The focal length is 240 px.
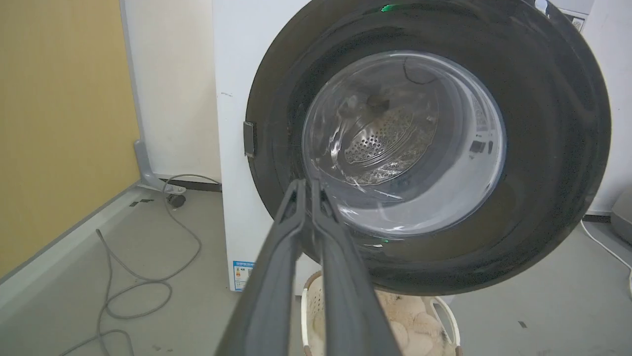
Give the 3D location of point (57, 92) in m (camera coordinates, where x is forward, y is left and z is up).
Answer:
(0.641, 0.726, 0.226)

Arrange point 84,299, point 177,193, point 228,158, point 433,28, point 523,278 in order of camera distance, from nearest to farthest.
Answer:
1. point 433,28
2. point 228,158
3. point 84,299
4. point 523,278
5. point 177,193

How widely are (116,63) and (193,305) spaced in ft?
2.796

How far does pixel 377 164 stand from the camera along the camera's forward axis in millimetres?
519

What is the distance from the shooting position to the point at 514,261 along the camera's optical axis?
362mm

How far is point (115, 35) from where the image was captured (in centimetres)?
79.4

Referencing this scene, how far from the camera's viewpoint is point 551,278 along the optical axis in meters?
0.804

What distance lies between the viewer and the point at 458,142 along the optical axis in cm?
46.8

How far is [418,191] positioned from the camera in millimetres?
516

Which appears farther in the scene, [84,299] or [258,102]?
[84,299]

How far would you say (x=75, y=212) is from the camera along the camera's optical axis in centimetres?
74.7

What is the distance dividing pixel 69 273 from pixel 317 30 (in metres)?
0.951

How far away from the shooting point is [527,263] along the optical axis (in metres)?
0.349

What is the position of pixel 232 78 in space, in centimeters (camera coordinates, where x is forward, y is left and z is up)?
(40.6, 13.8, 15.9)

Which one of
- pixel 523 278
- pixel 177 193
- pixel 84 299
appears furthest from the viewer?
pixel 177 193

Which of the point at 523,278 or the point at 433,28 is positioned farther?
the point at 523,278

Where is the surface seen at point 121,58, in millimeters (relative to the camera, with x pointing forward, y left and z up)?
(837, 692, 412)

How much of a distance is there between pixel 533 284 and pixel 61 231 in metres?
1.535

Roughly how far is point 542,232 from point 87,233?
121.3 cm

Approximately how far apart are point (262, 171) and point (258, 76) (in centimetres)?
16.5

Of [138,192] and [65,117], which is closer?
[65,117]

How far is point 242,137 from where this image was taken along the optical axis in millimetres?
446

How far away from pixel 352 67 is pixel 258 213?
1.137ft
